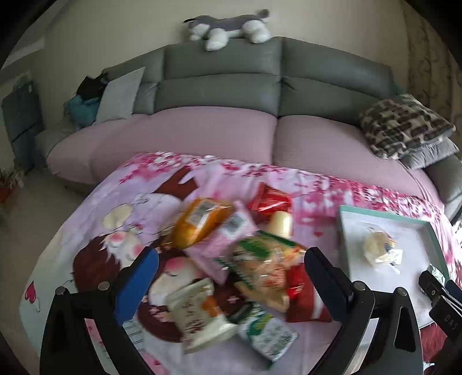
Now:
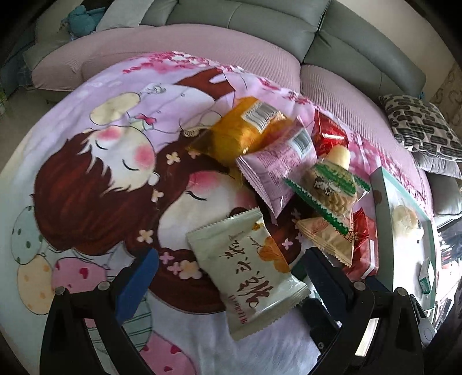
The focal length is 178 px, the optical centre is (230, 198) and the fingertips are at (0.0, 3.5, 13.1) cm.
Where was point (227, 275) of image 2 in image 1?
[182, 318]
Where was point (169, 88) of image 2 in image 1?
[150, 197]
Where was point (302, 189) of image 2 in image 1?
[227, 262]
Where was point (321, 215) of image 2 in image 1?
[241, 278]
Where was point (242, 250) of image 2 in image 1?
[192, 304]
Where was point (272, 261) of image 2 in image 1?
[209, 310]
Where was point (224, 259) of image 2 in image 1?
[182, 310]
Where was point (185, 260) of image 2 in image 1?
[164, 311]
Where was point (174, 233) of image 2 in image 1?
[158, 296]
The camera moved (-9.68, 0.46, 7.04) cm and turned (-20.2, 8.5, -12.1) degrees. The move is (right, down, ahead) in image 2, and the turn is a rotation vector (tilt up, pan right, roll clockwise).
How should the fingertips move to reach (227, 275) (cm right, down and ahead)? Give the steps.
Same point in image 1: (182, 318)
Lens distortion: too large to triangulate
Depth by eye ≈ 11.1 cm
Right of the camera ≈ -0.2 cm
Down from the camera ≈ 5.1 cm
Offset = (right, down, depth) − fingertips = (-0.2, 5.1, 11.1) − (0.0, 3.5, 13.1) = (-0.2, 1.6, -2.0) cm
Would closing now pinch that exact spot? maybe
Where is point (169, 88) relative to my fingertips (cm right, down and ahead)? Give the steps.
Same point in image 1: (150, 197)
Lens distortion: too large to triangulate
Depth by eye ≈ 18.9 cm
Right of the camera ≈ -7.9 cm
Down from the camera ≈ -14.3 cm
Offset = (right, down, depth) − fingertips = (-7.9, -14.3, 18.9) − (0.0, 3.5, 13.1) = (-7.9, -17.8, 5.8) cm
Would closing now pinch that exact spot? no
